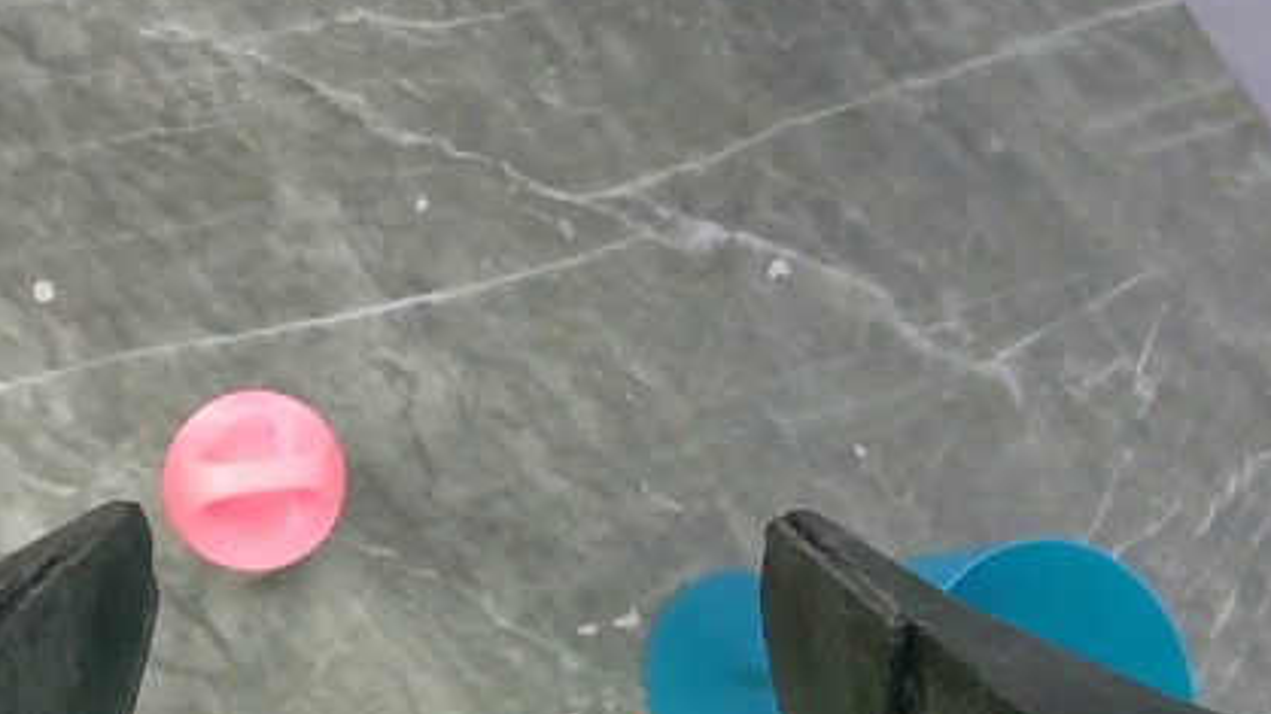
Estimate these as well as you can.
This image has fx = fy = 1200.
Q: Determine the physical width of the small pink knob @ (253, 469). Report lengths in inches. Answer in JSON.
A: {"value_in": 1.6}
